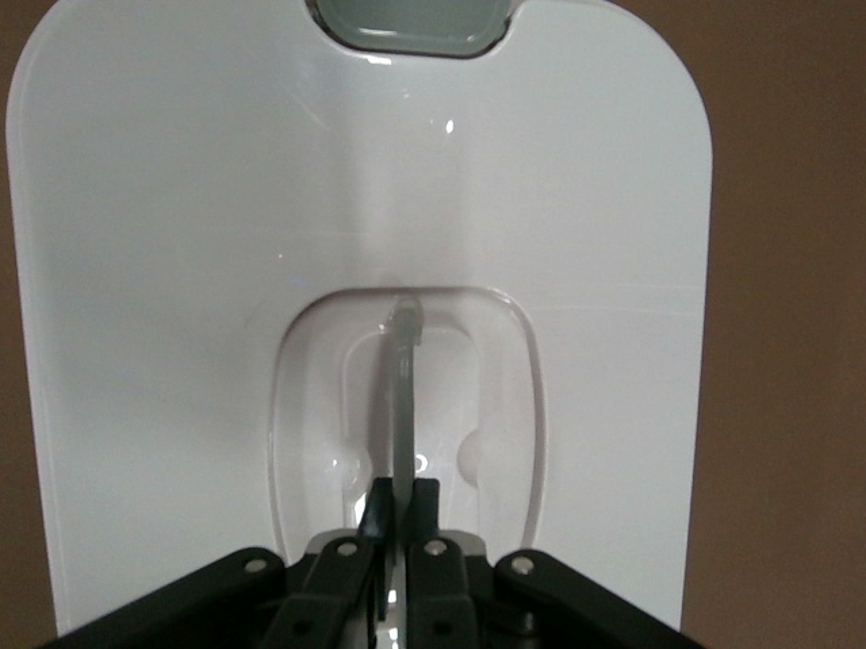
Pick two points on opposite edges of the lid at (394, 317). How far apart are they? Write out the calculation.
Real size ≈ 25.4 cm
Endpoints: (23, 317), (704, 317)
Apparent size = 704 - 23 = 681 px
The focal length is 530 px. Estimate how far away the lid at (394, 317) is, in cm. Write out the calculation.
Distance = focal length × real size / apparent size = 530 × 25.4 / 681 = 19.8 cm
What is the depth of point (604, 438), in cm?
22.1
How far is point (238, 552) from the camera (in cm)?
11.3
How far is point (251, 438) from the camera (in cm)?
19.7
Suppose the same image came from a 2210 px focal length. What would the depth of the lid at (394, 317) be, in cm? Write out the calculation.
Distance = focal length × real size / apparent size = 2210 × 25.4 / 681 = 82.4 cm
